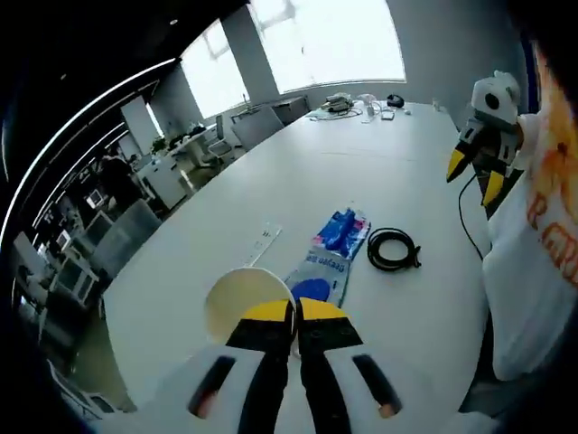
I want to know how far the white paper cup near (242, 303) is from the white paper strip near (265, 243). No need to be exact. Spell it out.
Answer:
Thirty-nine centimetres.
If I'm looking through this camera, how far away is the white paper cup near (242, 303)? No need to be exact. Spell it out.
Answer:
Twelve centimetres.
How much extra distance from the camera does the white table near (361, 172) have compared with the white paper strip near (265, 243)? No need to be exact. Spell it out.
Answer:
Twelve centimetres.
Let me know the depth of the spot at (223, 143). No need to be exact. Spell it out.
Answer:
Two hundred fifty-seven centimetres.
State how much farther from the camera the spot at (346, 118) is than the spot at (160, 277). No need to be exact. Spell it out.
Answer:
Sixty-two centimetres.
How far does the spot at (321, 352) lie from the point of view of this shot? No need to be exact. Spell it out.
Answer:
Six centimetres.
Camera distance of the spot at (339, 146)? No need to be exact. Spell it out.
Answer:
Eighty-three centimetres.
